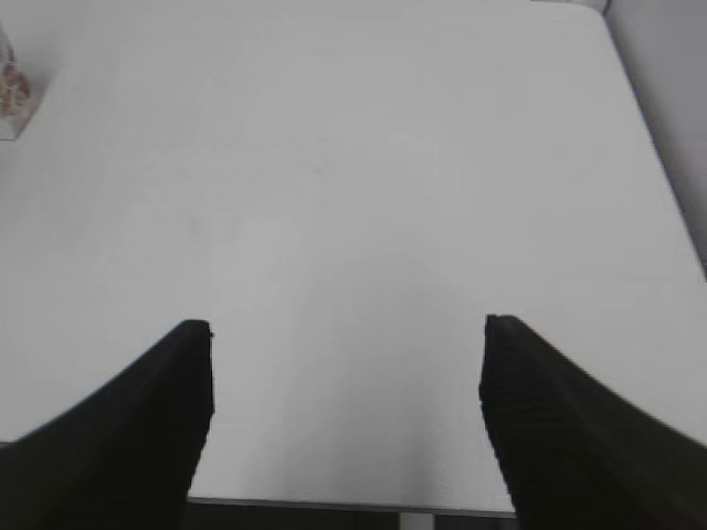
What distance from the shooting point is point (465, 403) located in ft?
1.172

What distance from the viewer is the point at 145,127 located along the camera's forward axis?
0.486 meters

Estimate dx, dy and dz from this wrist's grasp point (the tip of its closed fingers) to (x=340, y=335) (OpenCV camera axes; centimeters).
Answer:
(-1.0, 3.8, 25.8)

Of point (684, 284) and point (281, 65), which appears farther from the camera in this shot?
point (281, 65)

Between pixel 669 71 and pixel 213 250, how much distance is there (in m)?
0.467

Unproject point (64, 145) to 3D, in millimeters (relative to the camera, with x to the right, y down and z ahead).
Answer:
(-249, -85, 467)

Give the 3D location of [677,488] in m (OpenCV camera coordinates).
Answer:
(0.036, 0.028, 0.062)

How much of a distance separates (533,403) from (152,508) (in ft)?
0.215

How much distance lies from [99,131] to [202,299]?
0.664 feet

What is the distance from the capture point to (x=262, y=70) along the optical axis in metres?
0.546

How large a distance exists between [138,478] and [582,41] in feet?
2.164

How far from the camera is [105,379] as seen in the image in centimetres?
34.9

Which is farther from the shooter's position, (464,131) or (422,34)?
(422,34)

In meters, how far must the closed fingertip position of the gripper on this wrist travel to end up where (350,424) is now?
0.239

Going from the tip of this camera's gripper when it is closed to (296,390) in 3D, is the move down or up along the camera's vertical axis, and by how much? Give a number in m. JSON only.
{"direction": "down", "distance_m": 0.069}

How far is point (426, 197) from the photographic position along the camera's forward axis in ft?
1.513

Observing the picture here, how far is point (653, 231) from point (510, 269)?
0.135 metres

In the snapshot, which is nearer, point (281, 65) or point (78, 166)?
point (78, 166)

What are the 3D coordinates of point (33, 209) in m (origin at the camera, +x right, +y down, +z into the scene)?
(-0.250, -0.028, 0.424)

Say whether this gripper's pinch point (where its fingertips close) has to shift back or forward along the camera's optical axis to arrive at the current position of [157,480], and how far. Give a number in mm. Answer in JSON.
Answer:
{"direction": "back", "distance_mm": 31}

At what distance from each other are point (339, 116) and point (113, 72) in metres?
0.224

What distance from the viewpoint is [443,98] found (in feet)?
1.770

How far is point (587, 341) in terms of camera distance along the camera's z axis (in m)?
0.391

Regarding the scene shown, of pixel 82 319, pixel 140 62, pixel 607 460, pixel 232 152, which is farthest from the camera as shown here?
pixel 140 62

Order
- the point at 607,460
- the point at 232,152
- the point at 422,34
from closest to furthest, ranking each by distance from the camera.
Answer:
the point at 607,460, the point at 232,152, the point at 422,34

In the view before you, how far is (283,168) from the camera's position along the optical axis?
468 millimetres

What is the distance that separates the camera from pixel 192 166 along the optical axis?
463mm
